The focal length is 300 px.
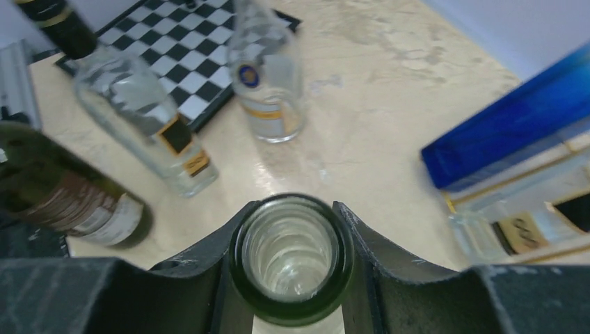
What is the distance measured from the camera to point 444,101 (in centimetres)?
46.4

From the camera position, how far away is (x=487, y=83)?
474mm

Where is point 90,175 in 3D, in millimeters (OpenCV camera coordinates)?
(-206, 4, 292)

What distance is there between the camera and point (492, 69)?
0.486 m

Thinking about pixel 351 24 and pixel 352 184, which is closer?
pixel 352 184

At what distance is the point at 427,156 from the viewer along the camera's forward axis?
0.385 metres

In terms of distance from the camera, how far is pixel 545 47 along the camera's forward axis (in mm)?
447

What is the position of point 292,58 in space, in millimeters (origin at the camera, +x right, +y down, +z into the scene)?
(-9, -124, 334)

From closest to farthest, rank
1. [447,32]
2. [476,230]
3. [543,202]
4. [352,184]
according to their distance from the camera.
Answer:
[543,202], [476,230], [352,184], [447,32]

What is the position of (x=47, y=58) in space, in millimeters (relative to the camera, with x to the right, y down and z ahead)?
(-477, -212, 563)

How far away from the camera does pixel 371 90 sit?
0.482 meters

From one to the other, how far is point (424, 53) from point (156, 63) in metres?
0.454

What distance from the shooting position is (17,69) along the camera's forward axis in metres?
0.550

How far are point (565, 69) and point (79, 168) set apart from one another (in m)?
0.463

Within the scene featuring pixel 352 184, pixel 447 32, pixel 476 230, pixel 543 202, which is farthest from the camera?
pixel 447 32

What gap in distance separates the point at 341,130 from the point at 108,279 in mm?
431

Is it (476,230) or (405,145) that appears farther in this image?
(405,145)

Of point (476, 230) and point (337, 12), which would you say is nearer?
point (476, 230)

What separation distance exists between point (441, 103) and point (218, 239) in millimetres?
455

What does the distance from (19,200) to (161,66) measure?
330 millimetres

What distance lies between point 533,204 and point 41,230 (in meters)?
0.588

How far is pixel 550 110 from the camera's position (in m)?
0.279

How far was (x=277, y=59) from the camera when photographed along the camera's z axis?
1.052ft
